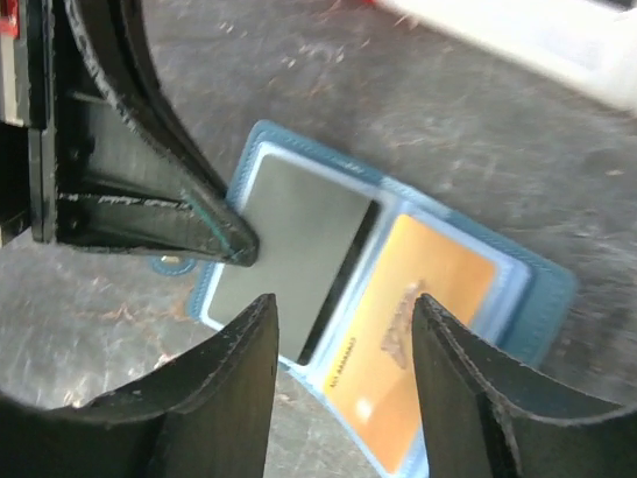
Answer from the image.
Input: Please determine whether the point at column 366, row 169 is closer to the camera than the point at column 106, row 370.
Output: Yes.
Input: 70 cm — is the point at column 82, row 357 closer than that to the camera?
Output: Yes.
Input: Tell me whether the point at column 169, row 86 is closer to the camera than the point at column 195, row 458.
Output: No.
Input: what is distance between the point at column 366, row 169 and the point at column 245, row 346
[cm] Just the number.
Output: 13.0
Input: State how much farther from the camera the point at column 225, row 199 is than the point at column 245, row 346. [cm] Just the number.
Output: 11.8
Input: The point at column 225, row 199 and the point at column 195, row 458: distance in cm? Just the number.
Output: 15.9
